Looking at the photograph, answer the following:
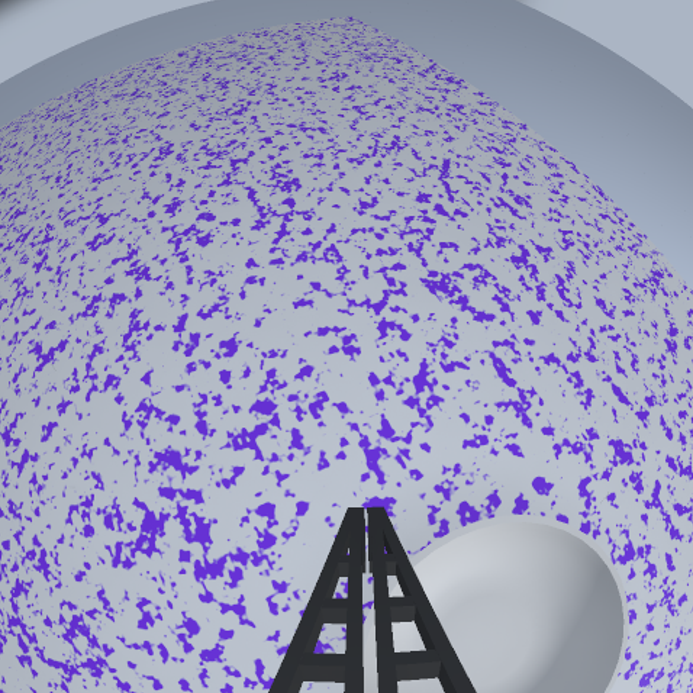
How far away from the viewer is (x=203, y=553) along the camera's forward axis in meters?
0.149

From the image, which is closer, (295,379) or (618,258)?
(295,379)

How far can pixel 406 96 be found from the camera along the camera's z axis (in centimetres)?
32.6

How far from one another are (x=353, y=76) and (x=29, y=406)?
0.407 meters

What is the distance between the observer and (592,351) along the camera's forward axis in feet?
0.659

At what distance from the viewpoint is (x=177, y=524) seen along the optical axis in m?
0.154

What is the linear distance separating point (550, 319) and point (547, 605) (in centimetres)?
15.7

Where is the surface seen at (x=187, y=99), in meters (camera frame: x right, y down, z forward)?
(-0.165, -0.248, 0.321)

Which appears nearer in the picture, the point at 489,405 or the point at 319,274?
the point at 489,405

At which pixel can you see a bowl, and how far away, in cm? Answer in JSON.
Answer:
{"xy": [515, 627], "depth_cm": 13.1}

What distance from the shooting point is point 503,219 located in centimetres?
24.7

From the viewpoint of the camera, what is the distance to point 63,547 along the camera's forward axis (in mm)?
142

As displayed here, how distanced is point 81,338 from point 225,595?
0.160 metres

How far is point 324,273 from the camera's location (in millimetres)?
219

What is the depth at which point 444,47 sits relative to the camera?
199.0 centimetres

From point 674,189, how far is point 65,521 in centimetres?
244.2

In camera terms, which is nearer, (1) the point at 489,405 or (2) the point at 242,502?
(2) the point at 242,502

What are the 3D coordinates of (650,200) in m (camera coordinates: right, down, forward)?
(1.402, -0.671, 1.348)
